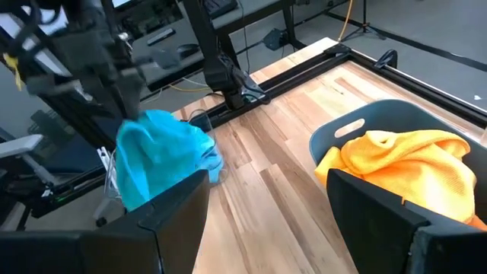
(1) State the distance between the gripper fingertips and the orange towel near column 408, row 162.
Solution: 309 millimeters
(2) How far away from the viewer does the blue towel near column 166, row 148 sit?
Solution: 359 millimeters
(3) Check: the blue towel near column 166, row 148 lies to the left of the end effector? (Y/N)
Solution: Y
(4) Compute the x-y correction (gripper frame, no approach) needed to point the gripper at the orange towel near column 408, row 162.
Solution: right: 208 millimeters, down: 95 millimeters
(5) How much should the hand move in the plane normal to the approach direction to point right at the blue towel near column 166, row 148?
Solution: left: 131 millimeters, down: 86 millimeters
